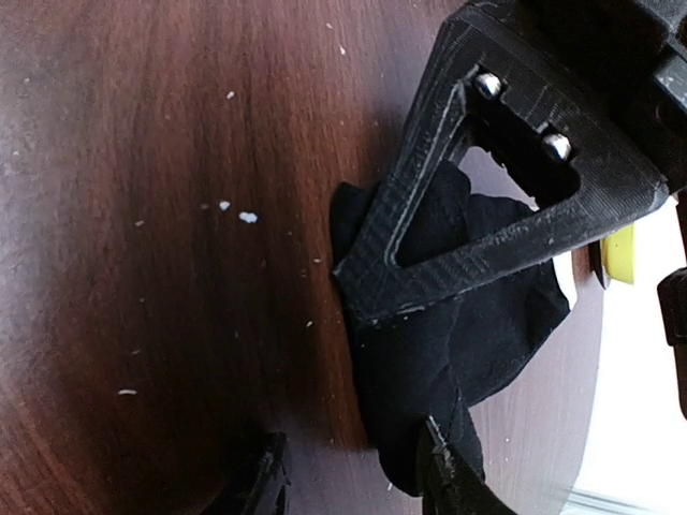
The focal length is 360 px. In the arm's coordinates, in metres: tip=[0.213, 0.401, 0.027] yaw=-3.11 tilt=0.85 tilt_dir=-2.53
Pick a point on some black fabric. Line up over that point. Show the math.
Black fabric: at (433, 362)
Going straight down, the gripper lands at: (318, 431)
Error right in the picture ≈ 0.019 m
Error up in the picture ≈ 0.024 m
Picture right, in the arm's axes = (cos(yaw), sin(yaw)) = (cos(-3.11), sin(-3.11)) = (-1.000, -0.032)
Picture up, in the arm's axes = (-sin(yaw), cos(yaw)) = (0.032, -1.000)
Move = error right × picture right + error up × picture up = 0.019 × (-1.000, -0.032) + 0.024 × (0.032, -1.000) = (-0.018, -0.025) m
Target = tip + move = (0.213, 0.401) + (-0.018, -0.025) = (0.195, 0.376) m
Length of the move = √((-0.018)² + (-0.025)²) = 0.031 m
Lined up before moving (within 0.02 m)? 0.031 ≥ 0.02, so no
